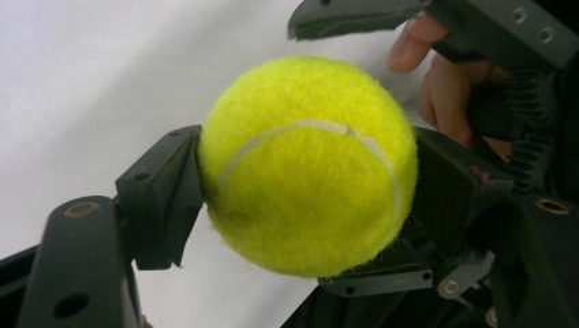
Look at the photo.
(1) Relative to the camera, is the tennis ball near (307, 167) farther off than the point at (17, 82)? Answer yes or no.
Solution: No.
